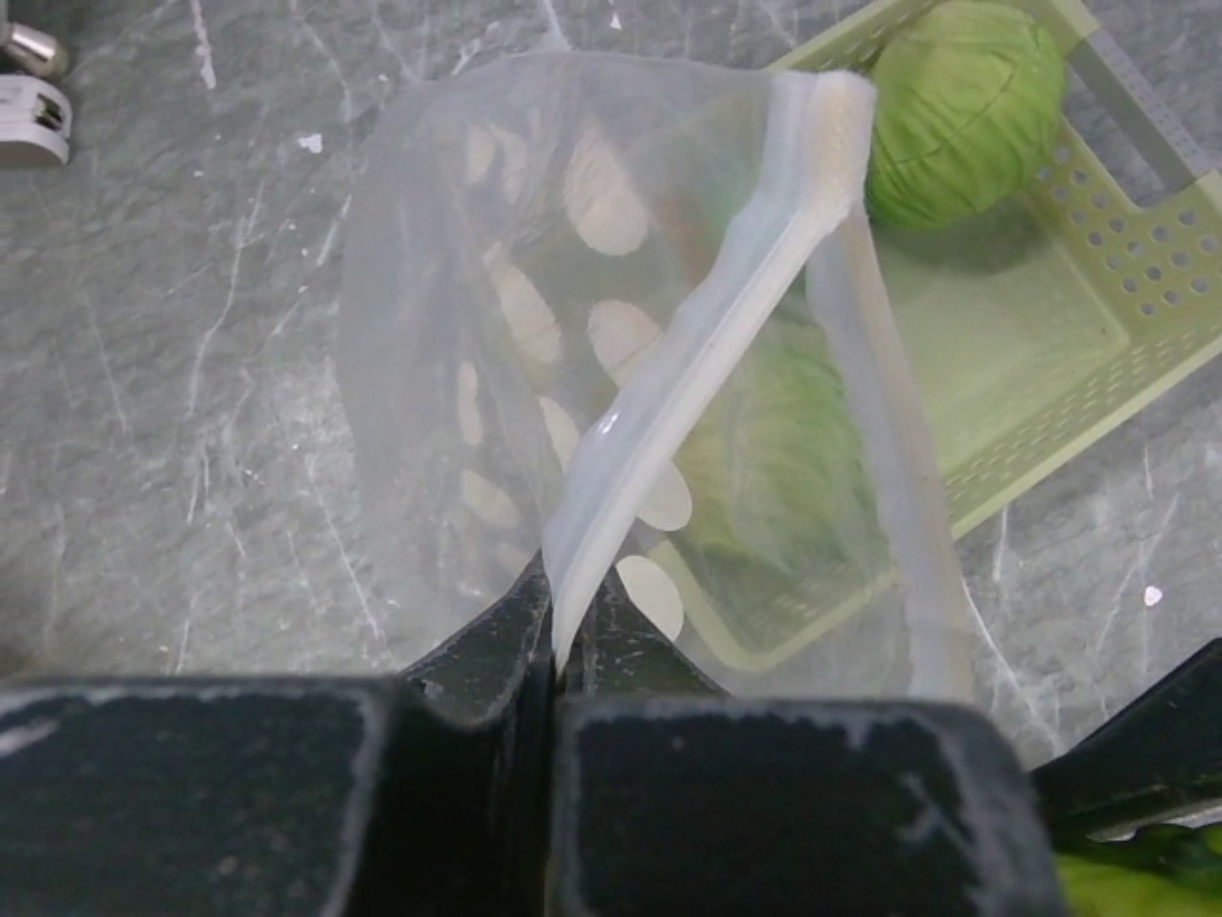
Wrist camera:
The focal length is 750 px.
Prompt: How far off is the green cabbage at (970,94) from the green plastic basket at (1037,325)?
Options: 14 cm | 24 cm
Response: 14 cm

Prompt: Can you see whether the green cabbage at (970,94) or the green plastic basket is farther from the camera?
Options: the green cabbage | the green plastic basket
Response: the green plastic basket

